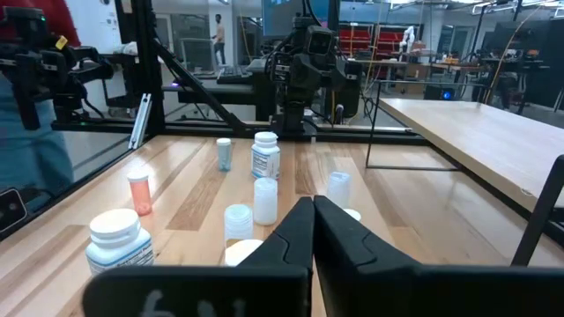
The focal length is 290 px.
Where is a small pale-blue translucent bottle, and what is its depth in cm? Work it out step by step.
Position in the image: (224, 142)
Opposite edges: (223, 138), (225, 171)
Apparent size = √((225 - 223)² + (171 - 138)²) = 33 px
Actual size ≈ 6.7 cm
Distance from the camera = focal length × actual size / apparent size = 290 × 6.7 / 33 = 58.9 cm
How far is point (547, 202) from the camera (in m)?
0.184
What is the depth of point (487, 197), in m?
0.500
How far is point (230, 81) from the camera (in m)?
1.245
